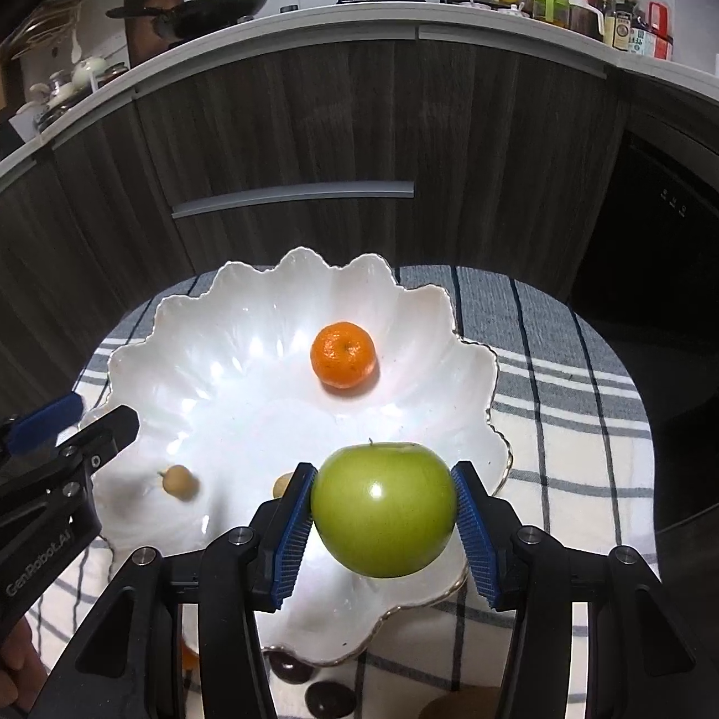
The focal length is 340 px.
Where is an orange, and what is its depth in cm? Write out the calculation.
Pixel: (343, 350)
Endpoints: (331, 325), (354, 386)
Span in the image = √((354 - 331)² + (386 - 325)²) = 65 px
True span ≈ 4.7 cm
Distance from the camera = focal length × true span / span in the image = 340 × 4.7 / 65 = 24.6 cm
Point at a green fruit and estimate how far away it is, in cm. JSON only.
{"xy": [383, 500], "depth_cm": 8.8}
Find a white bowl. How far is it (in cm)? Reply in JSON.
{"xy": [229, 400], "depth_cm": 25.8}
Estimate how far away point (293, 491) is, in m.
0.094
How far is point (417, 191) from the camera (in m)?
0.626
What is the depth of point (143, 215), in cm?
64.7
